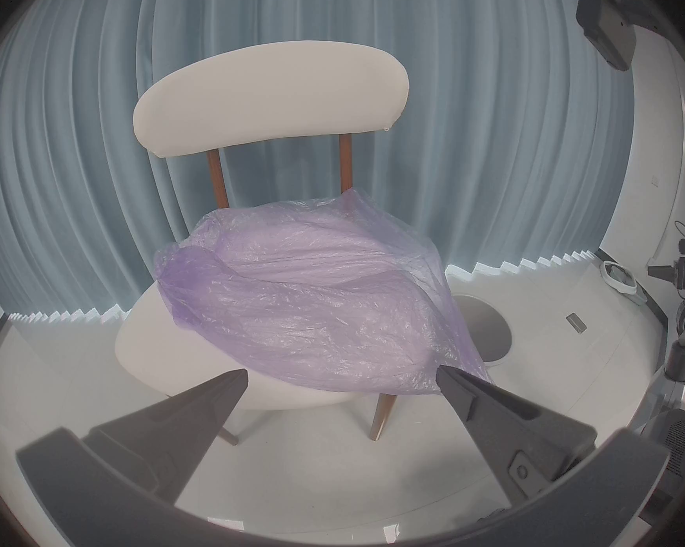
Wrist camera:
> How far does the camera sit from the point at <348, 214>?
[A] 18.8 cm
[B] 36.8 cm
[B] 36.8 cm
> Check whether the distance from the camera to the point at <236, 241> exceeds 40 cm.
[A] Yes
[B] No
[B] No
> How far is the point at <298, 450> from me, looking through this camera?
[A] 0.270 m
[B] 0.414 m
[B] 0.414 m
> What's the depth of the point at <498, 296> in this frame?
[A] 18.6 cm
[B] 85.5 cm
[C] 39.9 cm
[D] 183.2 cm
[B] 85.5 cm
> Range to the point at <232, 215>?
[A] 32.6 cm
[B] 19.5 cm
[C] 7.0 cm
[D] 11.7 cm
[A] 32.6 cm
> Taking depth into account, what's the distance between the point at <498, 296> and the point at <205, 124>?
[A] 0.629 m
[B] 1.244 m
[B] 1.244 m
